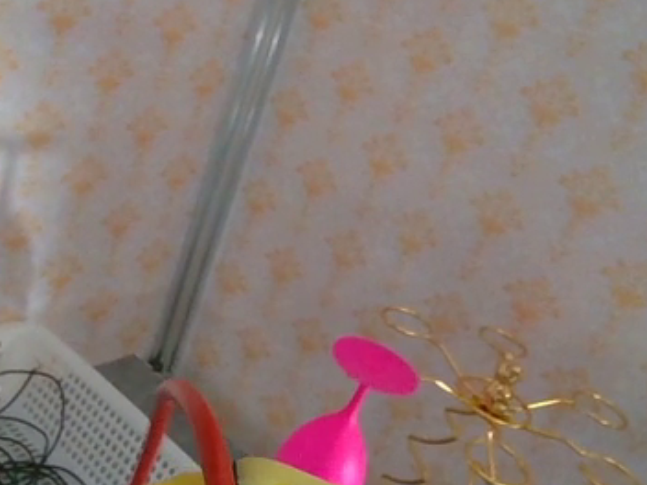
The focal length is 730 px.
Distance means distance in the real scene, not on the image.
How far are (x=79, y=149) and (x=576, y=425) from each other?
582mm

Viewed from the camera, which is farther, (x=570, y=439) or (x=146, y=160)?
(x=146, y=160)

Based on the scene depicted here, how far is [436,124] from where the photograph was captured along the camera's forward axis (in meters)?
0.79

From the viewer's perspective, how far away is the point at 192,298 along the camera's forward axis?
1003mm

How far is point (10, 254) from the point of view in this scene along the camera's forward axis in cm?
75.3

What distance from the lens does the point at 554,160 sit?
0.72 metres

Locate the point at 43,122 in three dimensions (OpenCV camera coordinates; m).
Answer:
(-0.284, -0.122, 0.701)

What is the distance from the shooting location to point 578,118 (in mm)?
708

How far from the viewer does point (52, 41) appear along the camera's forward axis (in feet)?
2.18

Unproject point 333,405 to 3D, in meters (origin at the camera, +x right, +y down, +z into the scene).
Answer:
(0.010, 0.201, 0.906)

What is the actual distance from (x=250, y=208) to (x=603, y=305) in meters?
0.43

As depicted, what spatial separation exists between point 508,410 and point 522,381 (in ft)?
0.44

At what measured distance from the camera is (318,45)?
0.85 m

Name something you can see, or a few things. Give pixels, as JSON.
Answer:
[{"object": "red cable", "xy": [217, 467]}]

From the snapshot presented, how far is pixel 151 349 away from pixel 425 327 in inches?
16.73

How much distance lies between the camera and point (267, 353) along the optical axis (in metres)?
0.96

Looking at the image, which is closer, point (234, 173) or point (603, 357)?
point (603, 357)

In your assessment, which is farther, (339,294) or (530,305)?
(339,294)
